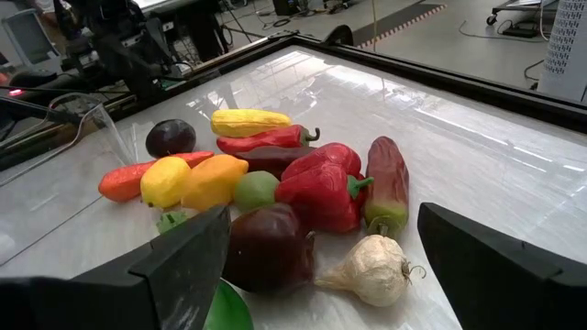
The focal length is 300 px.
Prompt: If someone looks at this photo as it is, which side, right or left, should they search for the orange carrot at [119, 187]?
Response: Left

Prompt: Considering only the orange carrot at [119, 187] and the glossy red toy pepper at [335, 154], is the orange carrot at [119, 187] in the foreground or the background?
Response: The background

Prompt: The arm nudges the orange carrot at [119, 187] directly toward the glossy red toy pepper at [335, 154]. In which image direction does the orange carrot at [119, 187] move, left or right?
Response: Right

